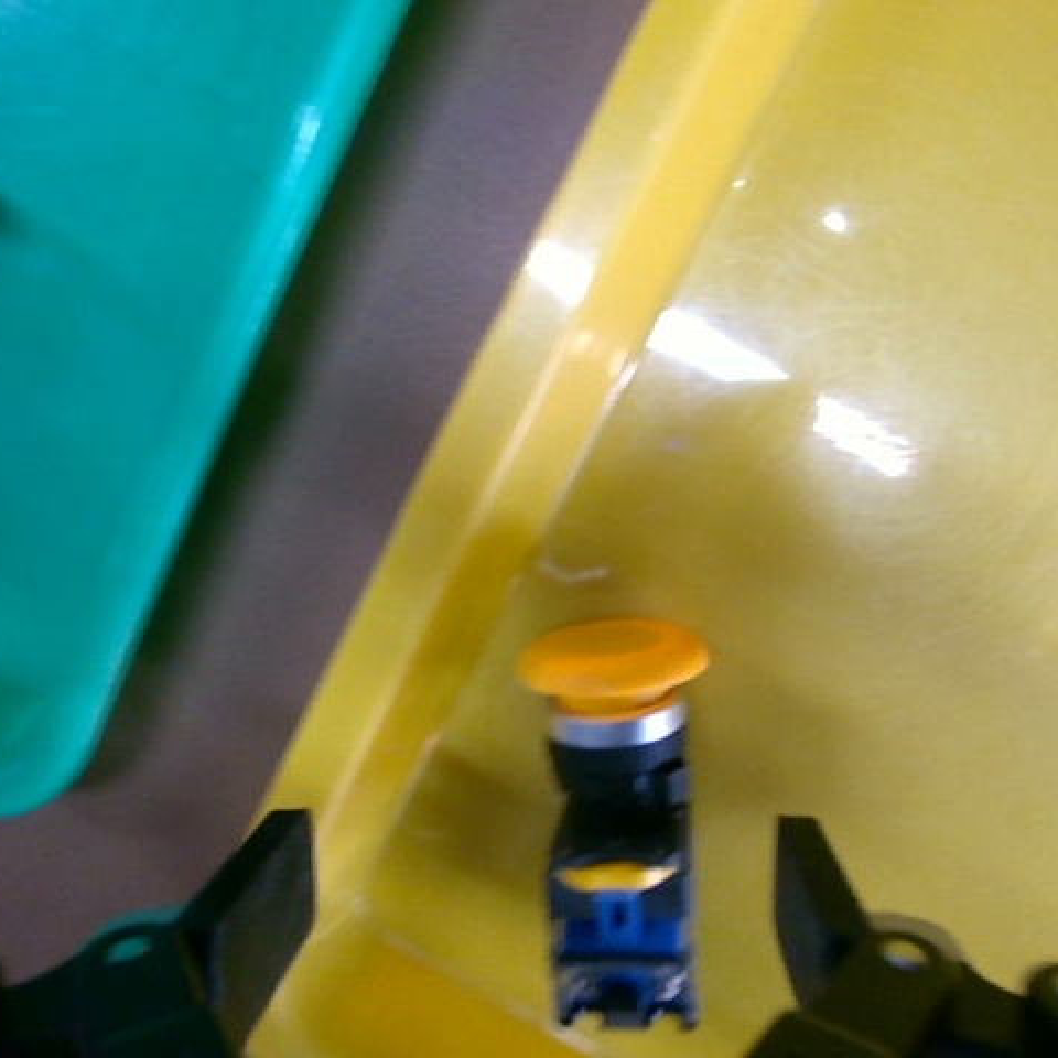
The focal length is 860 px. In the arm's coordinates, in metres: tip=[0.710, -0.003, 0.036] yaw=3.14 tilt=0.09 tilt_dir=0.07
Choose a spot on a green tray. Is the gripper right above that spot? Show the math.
Green tray: at (120, 164)
Where the gripper would land: (554, 832)
Offset right in the picture ~ -0.098 m
Offset up in the picture ~ 0.139 m
Picture right, in the arm's axes = (cos(yaw), sin(yaw)) = (cos(3.14), sin(3.14)) = (-1.000, 0.002)
Picture up, in the arm's axes = (-sin(yaw), cos(yaw)) = (-0.002, -1.000)
Move = offset right * picture right + offset up * picture up = -0.098 * (-1.000, 0.002) + 0.139 * (-0.002, -1.000) = (0.098, -0.139) m
Target = tip + move = (0.710, -0.003) + (0.098, -0.139) = (0.808, -0.142) m
Distance to move = sqrt(0.098**2 + (-0.139)**2) = 0.170 m
Lined up (within 0.02 m)? 0.170 >= 0.02, so no
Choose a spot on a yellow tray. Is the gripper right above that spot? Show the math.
Yellow tray: at (889, 375)
Where the gripper would land: (554, 832)
Offset right in the picture ~ 0.069 m
Offset up in the picture ~ 0.090 m
Picture right, in the arm's axes = (cos(yaw), sin(yaw)) = (cos(3.14), sin(3.14)) = (-1.000, 0.002)
Picture up, in the arm's axes = (-sin(yaw), cos(yaw)) = (-0.002, -1.000)
Move = offset right * picture right + offset up * picture up = 0.069 * (-1.000, 0.002) + 0.090 * (-0.002, -1.000) = (-0.069, -0.090) m
Target = tip + move = (0.710, -0.003) + (-0.069, -0.090) = (0.641, -0.093) m
Distance to move = sqrt((-0.069)**2 + (-0.090)**2) = 0.113 m
Lined up (within 0.02 m)? 0.113 >= 0.02, so no
